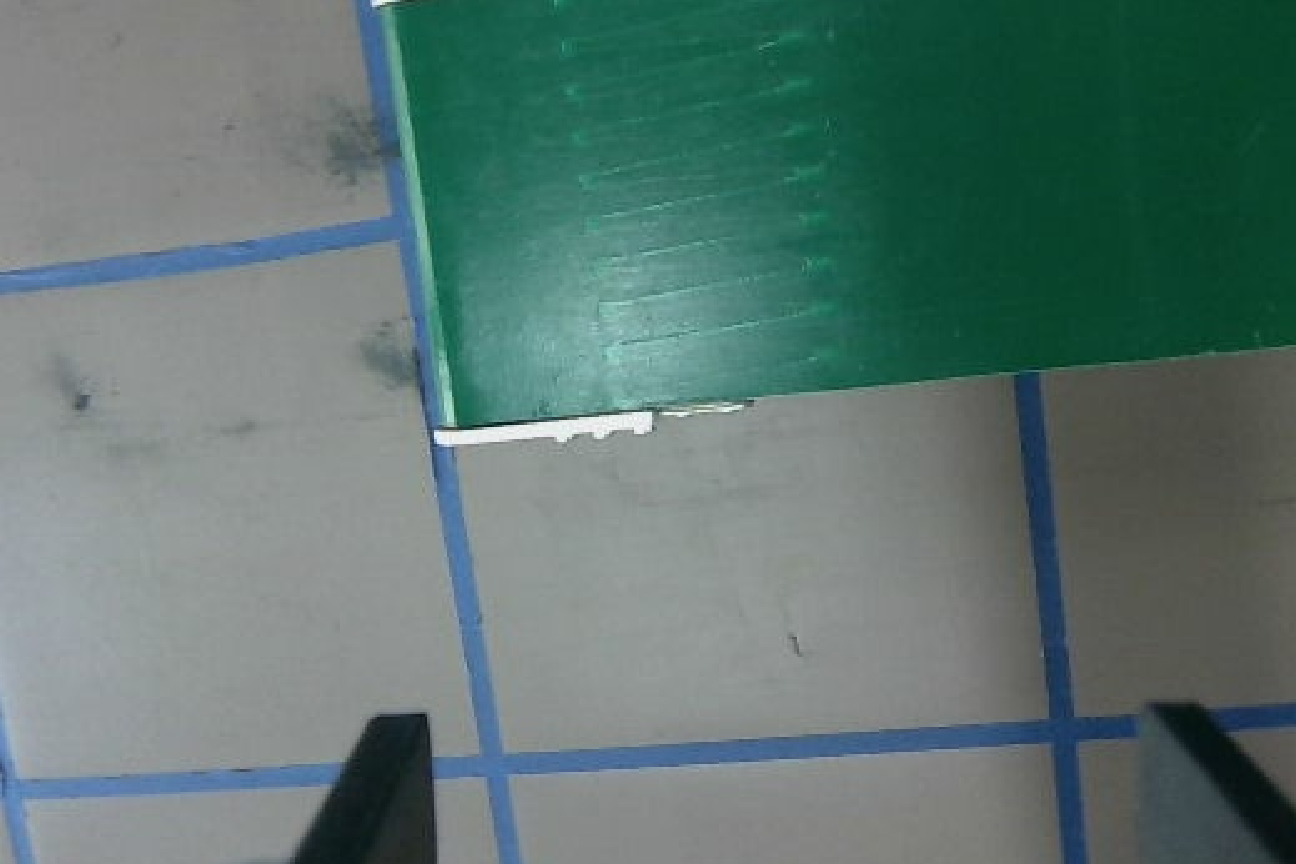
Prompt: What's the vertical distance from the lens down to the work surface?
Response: 45.6 centimeters

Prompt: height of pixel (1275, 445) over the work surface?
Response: 0.0 centimeters

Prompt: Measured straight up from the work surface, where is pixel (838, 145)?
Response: 6.8 centimeters

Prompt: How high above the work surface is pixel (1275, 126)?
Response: 6.7 centimeters

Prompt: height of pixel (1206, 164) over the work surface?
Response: 6.7 centimeters

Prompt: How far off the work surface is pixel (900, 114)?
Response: 6.8 centimeters

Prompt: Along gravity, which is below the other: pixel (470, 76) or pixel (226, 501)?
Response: Pixel (226, 501)

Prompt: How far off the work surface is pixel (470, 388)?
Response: 7.0 centimeters

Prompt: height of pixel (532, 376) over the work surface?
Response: 7.0 centimeters

